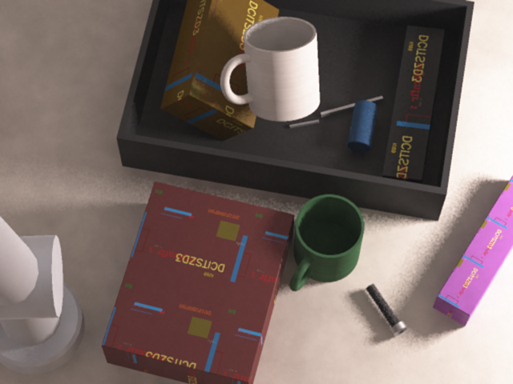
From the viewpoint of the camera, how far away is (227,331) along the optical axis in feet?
4.671

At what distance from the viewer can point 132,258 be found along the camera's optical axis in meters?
1.459

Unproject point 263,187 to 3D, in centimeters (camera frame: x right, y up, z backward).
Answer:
(0.8, 0.5, -155.5)

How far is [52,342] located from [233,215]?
0.244 metres

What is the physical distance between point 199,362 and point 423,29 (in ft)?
1.654

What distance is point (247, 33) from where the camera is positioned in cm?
149.3

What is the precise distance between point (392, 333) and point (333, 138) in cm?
25.6

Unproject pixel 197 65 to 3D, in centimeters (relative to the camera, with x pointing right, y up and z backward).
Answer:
(-6.7, 14.5, -151.2)

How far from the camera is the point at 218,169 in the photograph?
1.533 meters

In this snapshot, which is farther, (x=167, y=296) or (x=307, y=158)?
(x=307, y=158)

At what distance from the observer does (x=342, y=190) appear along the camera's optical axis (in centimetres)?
152.0

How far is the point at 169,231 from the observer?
1.472m

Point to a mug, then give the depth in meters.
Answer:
[327,236], 1.535 meters

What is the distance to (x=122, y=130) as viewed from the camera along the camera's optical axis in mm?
1512

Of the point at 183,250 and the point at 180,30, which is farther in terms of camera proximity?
the point at 180,30

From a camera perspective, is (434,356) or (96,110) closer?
(434,356)

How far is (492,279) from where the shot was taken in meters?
1.487

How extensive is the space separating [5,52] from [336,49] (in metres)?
0.411
